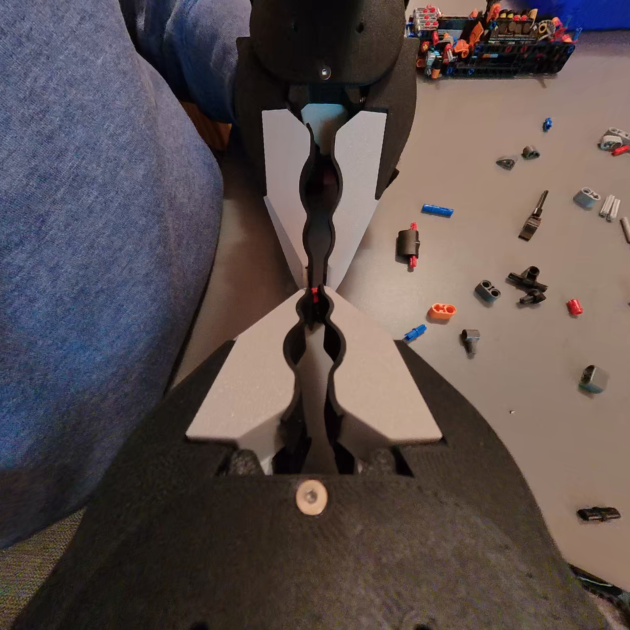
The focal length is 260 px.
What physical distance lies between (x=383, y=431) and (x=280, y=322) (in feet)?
0.181

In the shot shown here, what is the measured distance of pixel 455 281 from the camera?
191 millimetres

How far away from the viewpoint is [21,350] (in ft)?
0.334

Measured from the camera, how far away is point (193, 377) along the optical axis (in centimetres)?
7.9

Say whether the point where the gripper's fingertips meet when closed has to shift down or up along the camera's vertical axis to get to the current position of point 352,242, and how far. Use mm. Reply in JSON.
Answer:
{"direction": "up", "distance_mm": 26}

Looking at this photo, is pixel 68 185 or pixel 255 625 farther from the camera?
pixel 68 185

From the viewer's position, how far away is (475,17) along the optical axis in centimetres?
29.2

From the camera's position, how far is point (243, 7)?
0.640ft

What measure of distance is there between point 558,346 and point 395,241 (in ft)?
0.417

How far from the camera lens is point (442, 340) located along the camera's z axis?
0.173m

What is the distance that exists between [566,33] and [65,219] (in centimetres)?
58.5

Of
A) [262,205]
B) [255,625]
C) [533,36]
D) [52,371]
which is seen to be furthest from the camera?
[533,36]

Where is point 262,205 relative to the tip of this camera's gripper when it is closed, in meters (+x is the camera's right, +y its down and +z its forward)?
(-0.047, -0.082, 0.080)

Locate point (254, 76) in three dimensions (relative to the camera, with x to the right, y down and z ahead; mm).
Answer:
(-30, -119, 132)

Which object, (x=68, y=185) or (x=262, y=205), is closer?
(x=68, y=185)

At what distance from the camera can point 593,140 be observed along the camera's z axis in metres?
0.251

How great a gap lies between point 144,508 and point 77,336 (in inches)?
3.98

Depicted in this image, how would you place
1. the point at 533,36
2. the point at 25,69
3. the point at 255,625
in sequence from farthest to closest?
the point at 533,36
the point at 25,69
the point at 255,625

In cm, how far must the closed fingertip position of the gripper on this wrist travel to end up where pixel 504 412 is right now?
13.0

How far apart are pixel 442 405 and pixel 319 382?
99mm

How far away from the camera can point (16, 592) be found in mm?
685

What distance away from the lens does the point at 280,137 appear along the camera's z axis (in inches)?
5.41

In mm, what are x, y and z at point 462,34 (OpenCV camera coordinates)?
(169, -322, 303)

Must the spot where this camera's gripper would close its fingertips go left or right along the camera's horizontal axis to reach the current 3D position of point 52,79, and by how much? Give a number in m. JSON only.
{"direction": "left", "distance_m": 0.098}

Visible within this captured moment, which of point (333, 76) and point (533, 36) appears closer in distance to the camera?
point (333, 76)

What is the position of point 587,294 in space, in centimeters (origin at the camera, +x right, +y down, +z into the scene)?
(18.9, -1.4, 18.3)

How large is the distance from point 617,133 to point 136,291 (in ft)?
1.365
